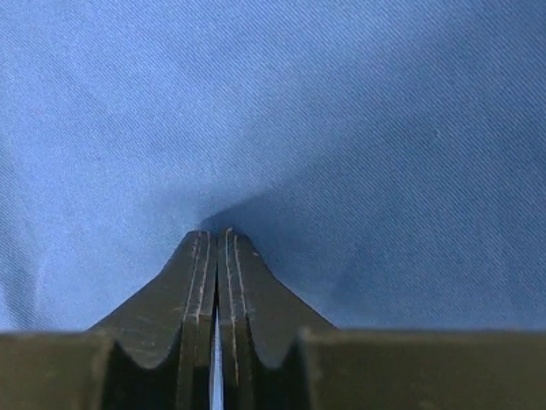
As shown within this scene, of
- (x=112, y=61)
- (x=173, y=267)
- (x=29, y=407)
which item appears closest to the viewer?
(x=29, y=407)

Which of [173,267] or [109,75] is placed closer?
[173,267]

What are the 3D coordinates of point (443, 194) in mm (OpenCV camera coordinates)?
(37, -3, 122)

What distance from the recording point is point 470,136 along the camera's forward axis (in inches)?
4.63

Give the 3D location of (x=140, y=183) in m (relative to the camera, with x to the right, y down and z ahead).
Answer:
(-0.035, -0.006, 0.140)

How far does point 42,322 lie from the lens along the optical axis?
164mm

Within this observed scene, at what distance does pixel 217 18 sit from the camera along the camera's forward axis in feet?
0.403

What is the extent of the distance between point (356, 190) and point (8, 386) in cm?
10.3

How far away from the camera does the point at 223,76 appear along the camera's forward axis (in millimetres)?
127

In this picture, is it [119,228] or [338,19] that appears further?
[119,228]

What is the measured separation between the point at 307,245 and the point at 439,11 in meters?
0.060

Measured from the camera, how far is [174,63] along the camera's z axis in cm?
12.8

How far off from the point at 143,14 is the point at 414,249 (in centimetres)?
8.6

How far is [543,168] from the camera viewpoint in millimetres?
118

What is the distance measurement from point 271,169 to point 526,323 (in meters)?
0.068

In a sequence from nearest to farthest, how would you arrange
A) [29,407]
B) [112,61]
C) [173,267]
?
[29,407] < [173,267] < [112,61]

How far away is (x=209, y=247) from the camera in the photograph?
0.433 ft

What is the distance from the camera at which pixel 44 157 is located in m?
0.145

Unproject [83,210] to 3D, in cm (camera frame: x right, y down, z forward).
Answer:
(-5.3, 0.2, 14.7)

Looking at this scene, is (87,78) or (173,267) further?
(87,78)

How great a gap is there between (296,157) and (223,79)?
0.083 ft

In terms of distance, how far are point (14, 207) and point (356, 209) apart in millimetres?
98

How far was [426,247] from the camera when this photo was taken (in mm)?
128
